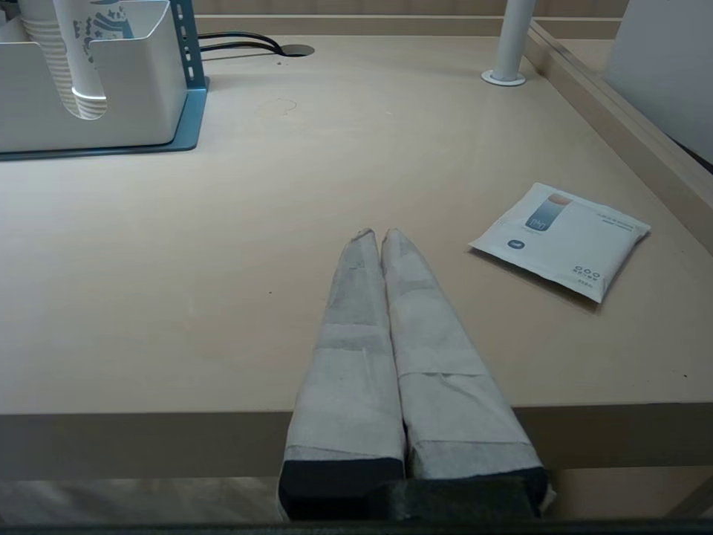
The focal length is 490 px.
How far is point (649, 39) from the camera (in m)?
0.519
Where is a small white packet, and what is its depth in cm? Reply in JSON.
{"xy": [561, 239], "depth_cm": 38.0}
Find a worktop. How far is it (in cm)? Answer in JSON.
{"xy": [159, 297], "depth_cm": 33.8}
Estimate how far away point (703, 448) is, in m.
0.327
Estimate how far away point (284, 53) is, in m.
0.709
